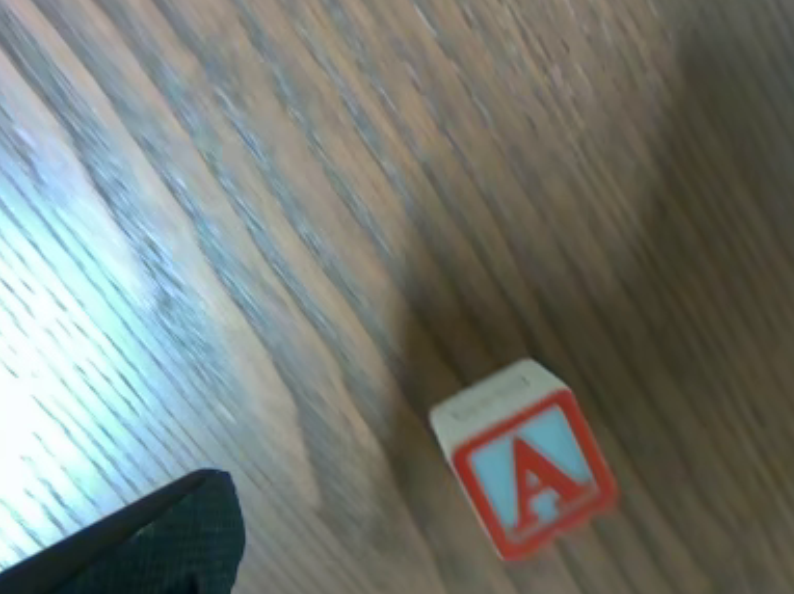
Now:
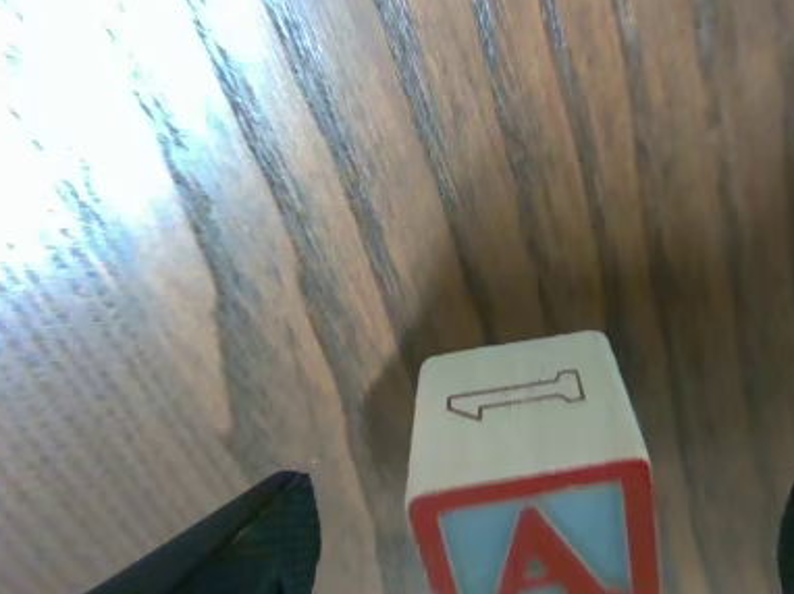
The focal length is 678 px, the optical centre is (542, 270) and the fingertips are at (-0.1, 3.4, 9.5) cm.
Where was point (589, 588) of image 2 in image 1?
[568, 486]
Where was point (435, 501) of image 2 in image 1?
[462, 448]
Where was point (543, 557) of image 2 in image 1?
[534, 471]
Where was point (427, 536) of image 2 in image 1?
[465, 476]
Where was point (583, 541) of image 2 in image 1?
[553, 453]
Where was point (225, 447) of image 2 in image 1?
[319, 517]
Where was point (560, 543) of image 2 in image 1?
[541, 458]
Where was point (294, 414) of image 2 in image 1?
[358, 477]
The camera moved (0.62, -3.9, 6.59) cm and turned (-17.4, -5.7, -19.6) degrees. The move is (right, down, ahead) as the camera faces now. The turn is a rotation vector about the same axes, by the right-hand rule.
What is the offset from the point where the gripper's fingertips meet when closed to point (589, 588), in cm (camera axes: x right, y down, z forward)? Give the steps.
In image 1: (568, 486)
Lens distortion: small
Corrected for the turn = (568, 486) rotated by (17.4, 5.7, 19.6) degrees = (595, 285)
Parallax in y = 285 - 588 = -303 px
Pixels from centre = 285 - 270 = 15 px
Depth = (focal length · move down - pixels from centre · move ahead) / parallax = (678 · (-3.9) - 15 · 6.59) / (-303) = (-2644.2 - 98.85) / (-303) = -2743.05 / (-303) = 9.1 cm
Right of the camera = (x - centre x) · depth / focal length = (589 - 542) · 9.1 / 678 = 0.6 cm
Down from the camera = (y - centre y) · depth / focal length = (588 - 270) · 9.1 / 678 = 4.3 cm
From the fingertips = (right, down, depth) - fingertips = (0.6, 4.3, 9.1) - (-0.1, 3.4, 9.5) = (0.7, 0.9, -0.4) cm
Between the fingers? yes
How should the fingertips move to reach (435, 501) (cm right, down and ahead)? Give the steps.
In image 1: (462, 448)
Lens distortion: small
Corrected for the turn = (462, 448) rotated by (17.4, 5.7, 19.6) degrees = (512, 217)
Parallax in y = 217 - 501 = -284 px
Pixels from centre = 217 - 270 = -53 px
Depth = (focal length · move down - pixels from centre · move ahead) / parallax = (678 · (-3.9) - (-53) · 6.59) / (-284) = (-2644.2 - (-349.27)) / (-284) = -2294.93 / (-284) = 8.1 cm
Right of the camera = (x - centre x) · depth / focal length = (435 - 542) · 8.1 / 678 = -1.3 cm
Down from the camera = (y - centre y) · depth / focal length = (501 - 270) · 8.1 / 678 = 2.8 cm
From the fingertips = (right, down, depth) - fingertips = (-1.3, 2.8, 8.1) - (-0.1, 3.4, 9.5) = (-1.2, -0.6, -1.4) cm
Between the fingers? maybe
